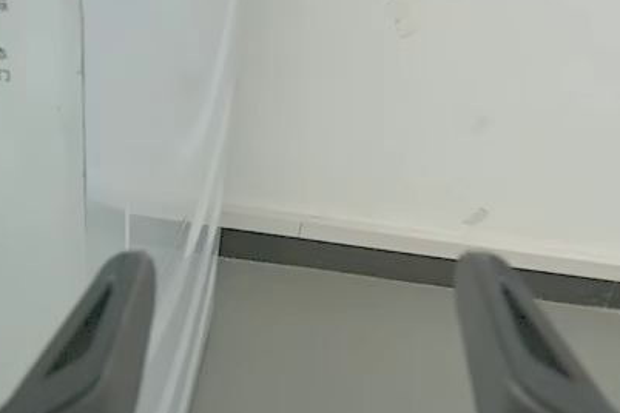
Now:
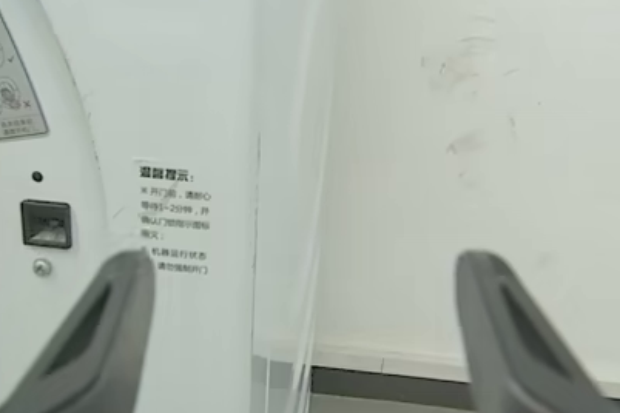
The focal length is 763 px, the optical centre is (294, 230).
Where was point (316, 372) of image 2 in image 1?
[225, 234]
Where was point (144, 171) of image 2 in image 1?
out of view
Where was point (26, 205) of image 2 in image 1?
out of view
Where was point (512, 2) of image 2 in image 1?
out of view
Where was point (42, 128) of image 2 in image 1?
out of view
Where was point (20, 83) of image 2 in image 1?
out of view
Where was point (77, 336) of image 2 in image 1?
on the gripper
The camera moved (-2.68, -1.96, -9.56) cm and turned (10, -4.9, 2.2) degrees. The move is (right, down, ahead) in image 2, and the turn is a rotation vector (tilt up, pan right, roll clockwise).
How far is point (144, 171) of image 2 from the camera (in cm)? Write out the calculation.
In image 1: out of view, so can't triangulate
Depth by eye ≈ 31.2 cm
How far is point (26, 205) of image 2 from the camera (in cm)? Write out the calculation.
In image 1: out of view, so can't triangulate
Depth by eye ≈ 34.5 cm
